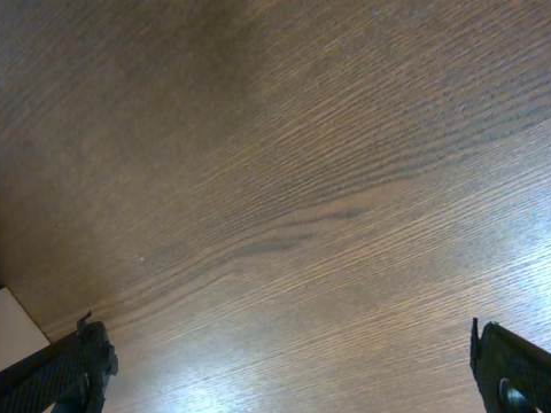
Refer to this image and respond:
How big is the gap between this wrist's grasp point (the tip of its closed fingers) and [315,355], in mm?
204

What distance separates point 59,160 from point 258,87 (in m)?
0.17

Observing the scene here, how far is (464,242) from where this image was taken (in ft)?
0.74

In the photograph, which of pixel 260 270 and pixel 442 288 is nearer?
pixel 442 288

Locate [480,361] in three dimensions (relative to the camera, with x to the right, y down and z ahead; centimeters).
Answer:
(5.1, 3.9, 8.9)

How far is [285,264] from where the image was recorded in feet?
0.87

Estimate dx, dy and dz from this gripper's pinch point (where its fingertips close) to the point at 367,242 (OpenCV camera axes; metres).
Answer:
(0.057, -0.011, 0.149)

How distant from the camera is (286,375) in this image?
295 millimetres

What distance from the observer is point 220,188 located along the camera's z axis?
262mm

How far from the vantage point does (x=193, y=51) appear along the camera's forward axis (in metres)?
0.24

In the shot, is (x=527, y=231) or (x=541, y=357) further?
(x=527, y=231)

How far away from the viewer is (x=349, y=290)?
25.8cm

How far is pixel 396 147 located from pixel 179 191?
0.499 ft

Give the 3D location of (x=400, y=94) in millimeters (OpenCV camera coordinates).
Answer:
(73, -65, 212)

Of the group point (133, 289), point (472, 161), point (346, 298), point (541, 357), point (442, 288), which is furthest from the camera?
point (133, 289)

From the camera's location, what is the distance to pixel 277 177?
0.25m

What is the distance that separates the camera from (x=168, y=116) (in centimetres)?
25.6

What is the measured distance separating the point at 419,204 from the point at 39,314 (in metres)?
0.34

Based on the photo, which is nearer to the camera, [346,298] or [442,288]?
[442,288]

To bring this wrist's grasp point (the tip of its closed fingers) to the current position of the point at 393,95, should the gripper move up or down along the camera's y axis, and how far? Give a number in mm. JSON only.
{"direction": "up", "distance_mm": 99}

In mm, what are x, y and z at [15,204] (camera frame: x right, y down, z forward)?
(-215, -1, 318)

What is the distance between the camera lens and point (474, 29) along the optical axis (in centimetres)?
19.2

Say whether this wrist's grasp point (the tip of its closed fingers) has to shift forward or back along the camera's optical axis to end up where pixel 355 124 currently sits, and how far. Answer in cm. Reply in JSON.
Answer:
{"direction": "forward", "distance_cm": 12.9}

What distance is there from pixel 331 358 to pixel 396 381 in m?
0.05

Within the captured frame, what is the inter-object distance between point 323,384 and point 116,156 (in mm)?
233

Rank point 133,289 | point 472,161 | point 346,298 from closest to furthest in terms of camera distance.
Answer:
point 472,161
point 346,298
point 133,289

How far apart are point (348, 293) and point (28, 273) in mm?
281
